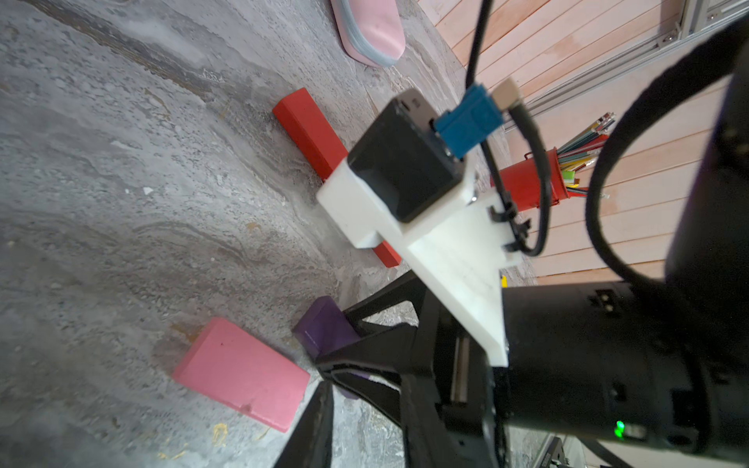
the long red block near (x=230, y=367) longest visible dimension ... 0.06 metres
